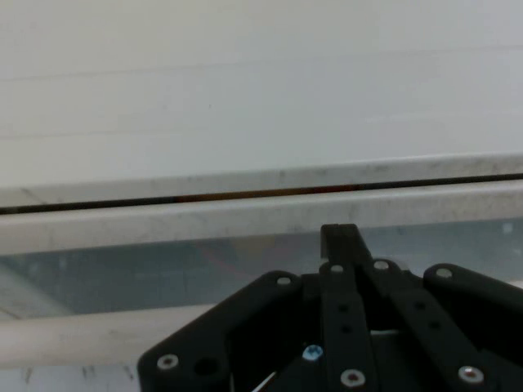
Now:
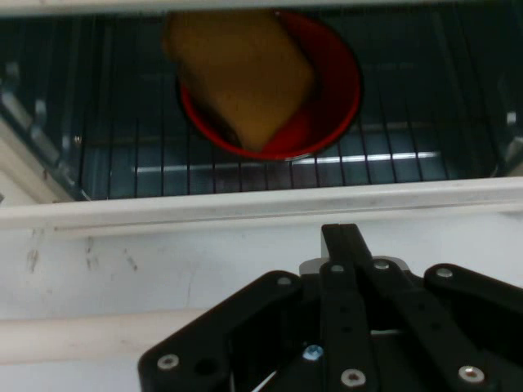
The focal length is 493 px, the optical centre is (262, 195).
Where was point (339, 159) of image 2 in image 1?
hidden
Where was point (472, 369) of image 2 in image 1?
on the gripper
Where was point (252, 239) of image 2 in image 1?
hidden
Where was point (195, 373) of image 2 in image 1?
on the gripper
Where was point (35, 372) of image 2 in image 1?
out of view
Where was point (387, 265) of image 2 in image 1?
on the gripper
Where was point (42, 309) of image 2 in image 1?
out of view
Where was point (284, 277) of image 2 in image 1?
on the gripper
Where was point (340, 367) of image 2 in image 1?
on the gripper
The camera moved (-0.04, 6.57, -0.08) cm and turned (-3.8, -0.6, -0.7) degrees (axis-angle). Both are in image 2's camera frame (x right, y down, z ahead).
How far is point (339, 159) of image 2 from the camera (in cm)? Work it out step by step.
In image 1: hidden, so can't triangulate
Estimated depth ≈ 45.9 cm
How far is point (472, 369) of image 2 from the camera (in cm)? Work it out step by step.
In image 1: it moves with the camera, so can't triangulate
Estimated depth ≈ 9.6 cm
